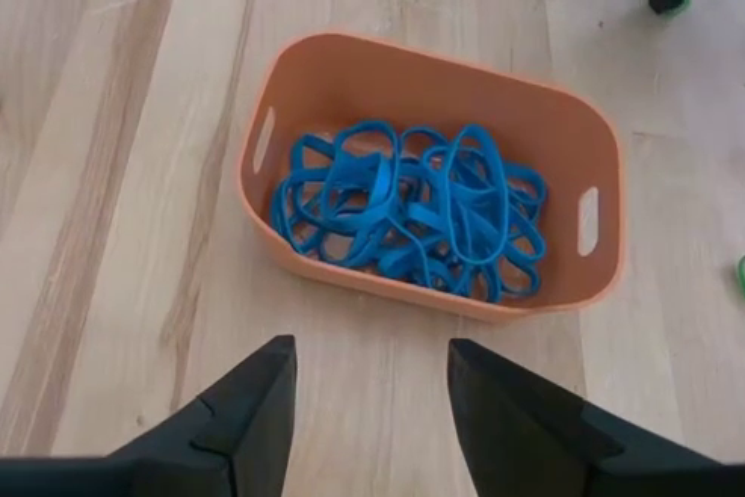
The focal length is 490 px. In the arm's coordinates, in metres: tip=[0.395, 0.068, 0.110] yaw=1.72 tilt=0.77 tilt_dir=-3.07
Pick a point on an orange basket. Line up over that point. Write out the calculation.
Orange basket: at (345, 80)
Where the gripper would land: (333, 419)
Error right in the picture ~ 0.002 m
Error up in the picture ~ 0.149 m
Picture right, in the arm's axes = (cos(yaw), sin(yaw)) = (cos(1.72), sin(1.72)) = (-0.149, 0.989)
Picture up, in the arm's axes = (-sin(yaw), cos(yaw)) = (-0.989, -0.149)
Move = error right * picture right + error up * picture up = 0.002 * (-0.149, 0.989) + 0.149 * (-0.989, -0.149) = (-0.148, -0.020) m
New position = tip + move = (0.395, 0.068) + (-0.148, -0.020) = (0.247, 0.048) m
Length of the move = sqrt((-0.148)**2 + (-0.020)**2) = 0.149 m
Lined up before moving (within 0.02 m)? 0.149 >= 0.02, so no
